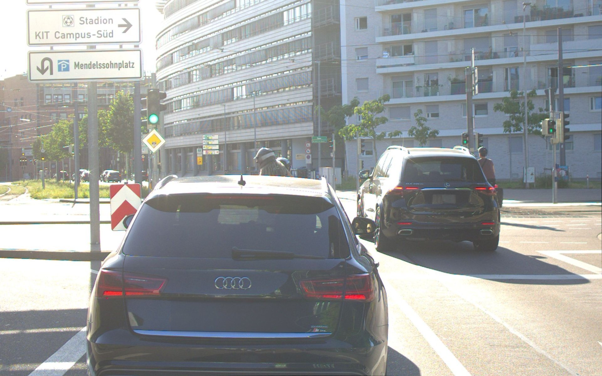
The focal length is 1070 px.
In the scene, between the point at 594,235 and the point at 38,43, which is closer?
the point at 38,43

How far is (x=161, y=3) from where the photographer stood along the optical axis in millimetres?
18527

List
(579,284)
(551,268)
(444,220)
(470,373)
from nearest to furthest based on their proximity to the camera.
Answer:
(470,373), (579,284), (551,268), (444,220)

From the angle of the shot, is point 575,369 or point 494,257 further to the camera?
point 494,257

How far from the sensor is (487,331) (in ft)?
33.0

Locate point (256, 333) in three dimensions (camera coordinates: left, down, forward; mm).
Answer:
(235, 825, 5989)

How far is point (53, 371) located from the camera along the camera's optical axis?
313 inches

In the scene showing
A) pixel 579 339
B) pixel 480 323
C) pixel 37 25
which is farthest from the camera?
pixel 37 25

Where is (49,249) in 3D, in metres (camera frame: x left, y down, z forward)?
(4.20, 1.10, 18.08)

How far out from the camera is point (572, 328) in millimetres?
9994

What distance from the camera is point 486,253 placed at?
17876 millimetres

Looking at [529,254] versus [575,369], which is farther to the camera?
[529,254]

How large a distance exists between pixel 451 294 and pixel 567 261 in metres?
4.48

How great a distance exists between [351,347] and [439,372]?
227 cm

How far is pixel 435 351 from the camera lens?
8.92 m

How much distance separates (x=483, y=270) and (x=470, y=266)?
1.35 ft

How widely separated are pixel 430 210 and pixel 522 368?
28.3 ft

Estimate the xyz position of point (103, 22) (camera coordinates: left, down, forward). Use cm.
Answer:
(337, -276, 1850)

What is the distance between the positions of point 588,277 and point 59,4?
9.96m

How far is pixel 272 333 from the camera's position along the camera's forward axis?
598 cm

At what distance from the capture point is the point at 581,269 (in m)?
15.6

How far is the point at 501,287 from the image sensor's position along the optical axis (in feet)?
43.7

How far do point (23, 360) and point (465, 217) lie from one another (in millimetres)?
9694
